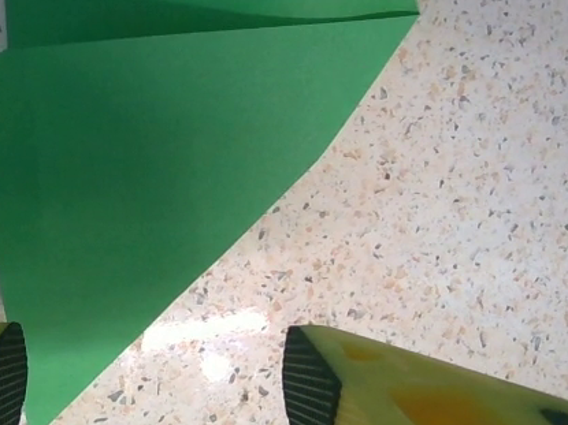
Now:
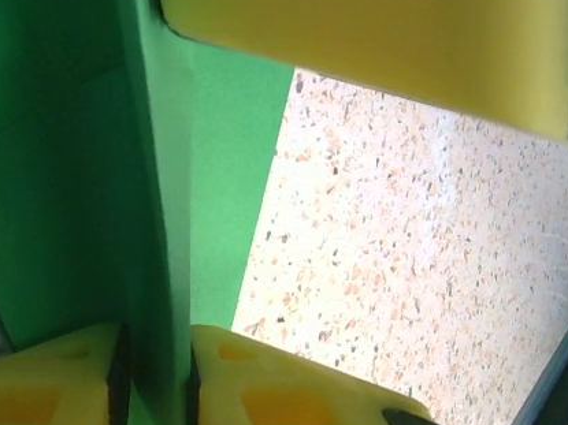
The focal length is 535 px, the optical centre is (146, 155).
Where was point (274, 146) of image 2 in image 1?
[318, 136]
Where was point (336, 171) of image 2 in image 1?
[388, 177]
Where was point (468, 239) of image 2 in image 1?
out of view
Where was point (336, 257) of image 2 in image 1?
[378, 250]
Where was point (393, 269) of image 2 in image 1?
[451, 289]
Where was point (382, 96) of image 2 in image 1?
[456, 127]
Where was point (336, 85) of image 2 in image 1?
[398, 105]
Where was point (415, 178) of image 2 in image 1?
[493, 213]
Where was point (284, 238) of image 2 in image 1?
[322, 214]
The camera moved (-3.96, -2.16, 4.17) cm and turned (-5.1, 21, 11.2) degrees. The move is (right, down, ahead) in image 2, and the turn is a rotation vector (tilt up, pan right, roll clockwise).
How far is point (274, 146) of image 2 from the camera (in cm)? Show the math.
Match in image 1: (318, 136)
Lens distortion: small
With the camera's turn undone = (318, 136) rotated by (5.1, -21, -11.2) degrees = (107, 77)
Disparity in x = 107 - 274 = -167 px
Pixels from centre = 107 - 146 = -39 px
Depth = (focal length * move right - pixels from centre * move ahead) / disparity = (535 * (-3.96) - (-39) * 4.17) / (-167) = (-2118.6 - (-162.63)) / (-167) = -1955.97 / (-167) = 11.7 cm
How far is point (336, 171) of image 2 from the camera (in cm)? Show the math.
Match in image 1: (388, 177)
Lens distortion: small
With the camera's turn undone = (388, 177) rotated by (5.1, -21, -11.2) degrees = (174, 104)
Disparity in x = 174 - 336 = -162 px
Pixels from centre = 174 - 146 = 28 px
Depth = (focal length * move right - pixels from centre * move ahead) / disparity = (535 * (-3.96) - 28 * 4.17) / (-162) = (-2118.6 - 116.76) / (-162) = -2235.36 / (-162) = 13.8 cm
